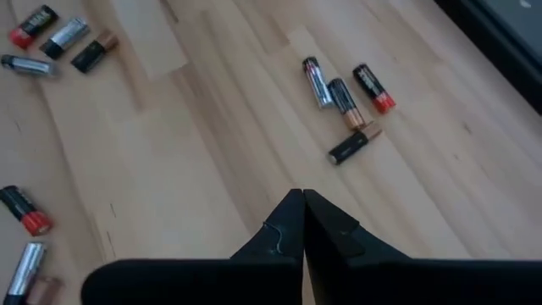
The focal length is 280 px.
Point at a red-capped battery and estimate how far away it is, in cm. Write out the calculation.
Pixel: (367, 80)
Edge pixels: (357, 67), (389, 109)
Span in pixels = sqrt((389 - 357)^2 + (109 - 67)^2) = 53 px
Physical span ≈ 4.8 cm
Distance from the camera = focal length * physical span / span in pixels = 280 * 4.8 / 53 = 25.4 cm
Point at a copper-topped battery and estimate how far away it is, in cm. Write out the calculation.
Pixel: (354, 121)
Edge pixels: (332, 80), (359, 129)
Span in pixels = sqrt((359 - 332)^2 + (129 - 80)^2) = 56 px
Physical span ≈ 4.9 cm
Distance from the camera = focal length * physical span / span in pixels = 280 * 4.9 / 56 = 24.5 cm
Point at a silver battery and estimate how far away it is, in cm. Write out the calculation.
Pixel: (311, 67)
Edge pixels: (307, 57), (328, 108)
Span in pixels = sqrt((328 - 307)^2 + (108 - 57)^2) = 55 px
Physical span ≈ 5.1 cm
Distance from the camera = focal length * physical span / span in pixels = 280 * 5.1 / 55 = 26.0 cm
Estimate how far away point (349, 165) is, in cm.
23.4
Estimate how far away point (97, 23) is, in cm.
28.0
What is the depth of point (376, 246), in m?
0.062
